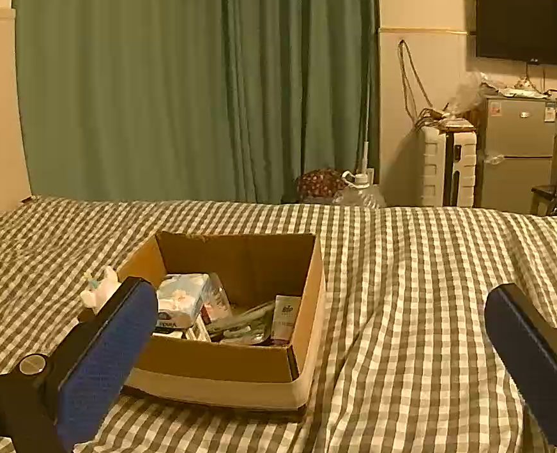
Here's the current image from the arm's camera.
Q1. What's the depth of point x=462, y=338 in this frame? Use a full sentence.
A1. Measured from the camera, point x=462, y=338 is 38.2 centimeters away.

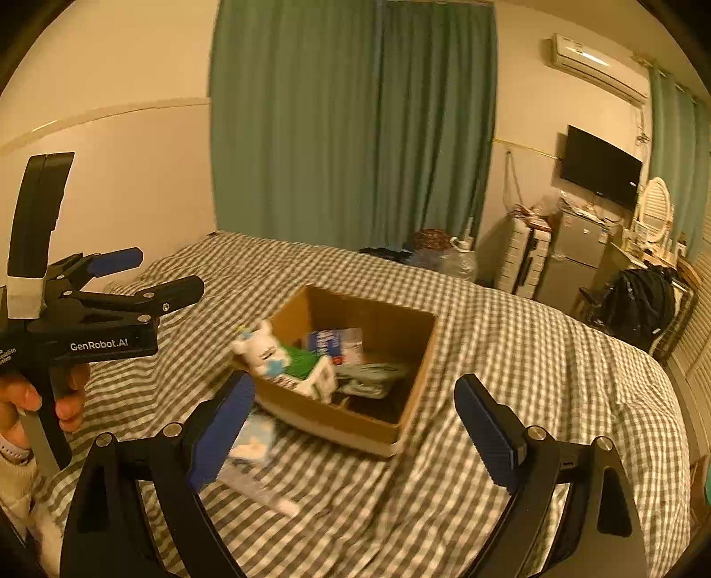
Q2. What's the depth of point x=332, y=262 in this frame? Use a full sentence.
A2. Measured from the camera, point x=332, y=262 is 68.2 centimeters away.

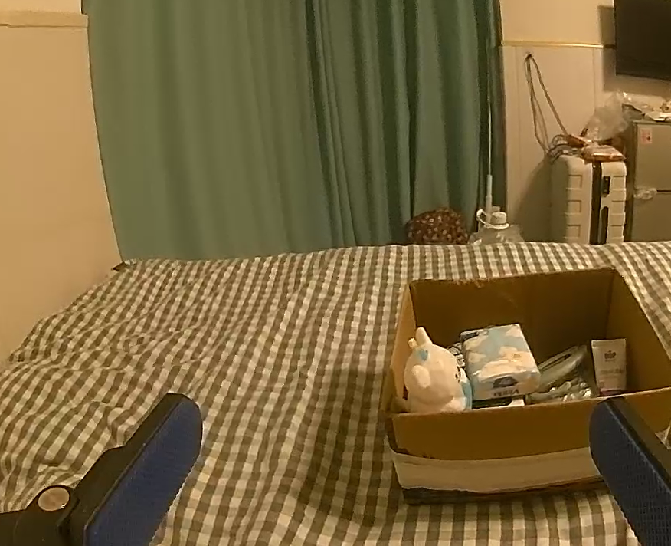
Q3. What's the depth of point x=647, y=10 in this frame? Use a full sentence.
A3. Measured from the camera, point x=647, y=10 is 161.5 centimeters away.

